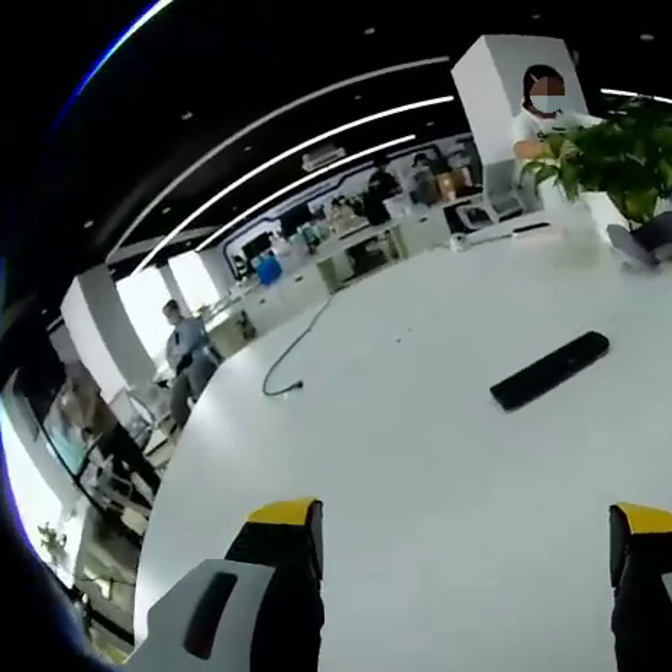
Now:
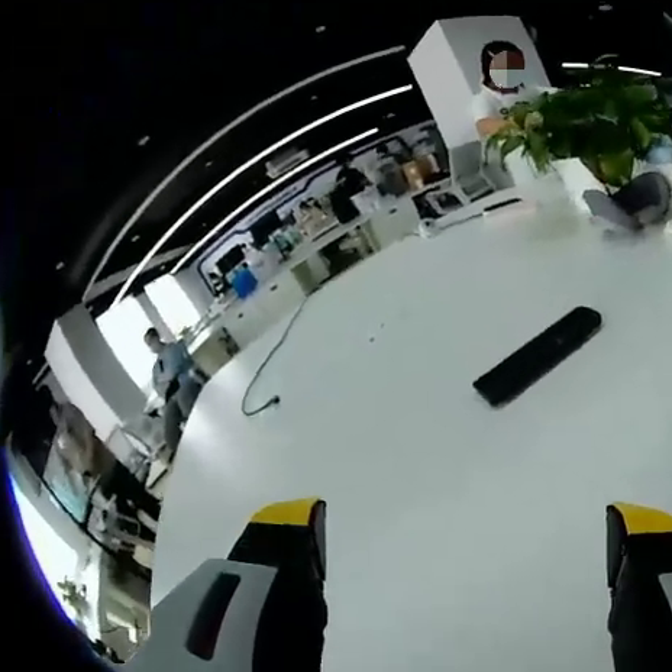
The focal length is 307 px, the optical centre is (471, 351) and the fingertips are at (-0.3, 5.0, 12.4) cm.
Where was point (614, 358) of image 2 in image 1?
[620, 379]
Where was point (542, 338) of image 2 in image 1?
[554, 356]
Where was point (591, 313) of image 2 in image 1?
[600, 338]
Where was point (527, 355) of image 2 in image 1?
[541, 369]
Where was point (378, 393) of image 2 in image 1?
[399, 391]
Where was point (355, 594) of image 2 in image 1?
[353, 587]
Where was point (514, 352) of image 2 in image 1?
[529, 366]
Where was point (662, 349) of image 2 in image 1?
[662, 375]
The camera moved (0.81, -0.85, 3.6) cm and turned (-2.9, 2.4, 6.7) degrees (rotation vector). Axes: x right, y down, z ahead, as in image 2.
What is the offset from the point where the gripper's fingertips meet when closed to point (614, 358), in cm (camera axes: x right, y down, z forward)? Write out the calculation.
In image 1: (620, 379)
Lens distortion: too large to triangulate
Depth by eye ≈ 26.5 cm
Right of the camera ≈ 13.4 cm
Down from the camera ≈ 0.6 cm
Offset = (right, down, depth) − fingertips = (13.4, 0.6, 26.5) − (-0.3, 5.0, 12.4) = (13.7, -4.4, 14.1) cm
Between the fingers? no
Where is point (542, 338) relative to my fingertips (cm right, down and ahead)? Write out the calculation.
In image 1: (554, 356)
Lens distortion: small
With the camera's turn undone = (554, 356) rotated by (2.9, -2.4, -6.7) degrees = (540, 332)
Shift in y = 332 − 338 = -6 px, too small to triangulate
Depth by eye ≈ 31.2 cm
Right of the camera = (x − centre x) × depth ÷ focal length = (542 − 471) × 31.2 ÷ 307 = 7.2 cm
Down from the camera = (y − centre y) × depth ÷ focal length = (338 − 351) × 31.2 ÷ 307 = -1.3 cm
Offset = (right, down, depth) − fingertips = (7.2, -1.3, 31.2) − (-0.3, 5.0, 12.4) = (7.5, -6.3, 18.8) cm
Between the fingers? no
